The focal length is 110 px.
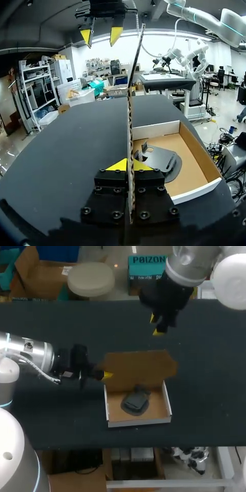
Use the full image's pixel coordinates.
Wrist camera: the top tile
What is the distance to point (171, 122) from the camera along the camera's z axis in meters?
0.244

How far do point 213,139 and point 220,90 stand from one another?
3972 millimetres

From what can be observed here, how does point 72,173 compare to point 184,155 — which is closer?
point 184,155

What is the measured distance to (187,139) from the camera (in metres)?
0.209

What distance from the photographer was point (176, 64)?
12.233 feet

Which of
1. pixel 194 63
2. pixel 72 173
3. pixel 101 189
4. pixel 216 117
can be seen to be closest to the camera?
pixel 101 189

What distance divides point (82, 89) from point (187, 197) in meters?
1.761

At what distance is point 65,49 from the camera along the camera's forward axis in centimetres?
358.2

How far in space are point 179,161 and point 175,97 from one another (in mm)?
2050

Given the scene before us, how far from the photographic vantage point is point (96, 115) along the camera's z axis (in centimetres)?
48.8

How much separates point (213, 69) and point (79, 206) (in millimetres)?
6296

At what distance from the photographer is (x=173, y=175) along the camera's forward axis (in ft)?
0.505

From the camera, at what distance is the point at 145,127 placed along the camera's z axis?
0.820 ft

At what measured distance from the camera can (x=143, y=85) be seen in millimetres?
1295

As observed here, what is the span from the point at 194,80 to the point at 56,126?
4.972 feet

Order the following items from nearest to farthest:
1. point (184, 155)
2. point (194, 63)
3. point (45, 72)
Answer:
point (184, 155)
point (194, 63)
point (45, 72)

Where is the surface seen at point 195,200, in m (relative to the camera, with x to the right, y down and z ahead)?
(0.110, 0.124, 0.107)

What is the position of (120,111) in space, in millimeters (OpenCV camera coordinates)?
(-10, -51, 478)

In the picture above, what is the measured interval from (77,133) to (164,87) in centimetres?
116.9

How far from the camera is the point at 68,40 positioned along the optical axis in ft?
10.964

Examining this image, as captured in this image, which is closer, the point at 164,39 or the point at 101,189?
the point at 101,189

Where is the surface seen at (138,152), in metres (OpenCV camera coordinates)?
(0.028, 0.055, 0.196)

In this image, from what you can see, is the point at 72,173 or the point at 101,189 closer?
the point at 101,189
